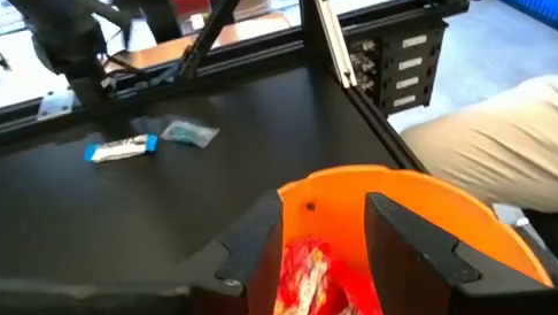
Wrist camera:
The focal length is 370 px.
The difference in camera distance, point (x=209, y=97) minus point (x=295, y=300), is 297 millimeters.
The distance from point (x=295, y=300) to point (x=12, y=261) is 335 millimeters.
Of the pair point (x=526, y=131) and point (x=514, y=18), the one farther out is point (x=514, y=18).
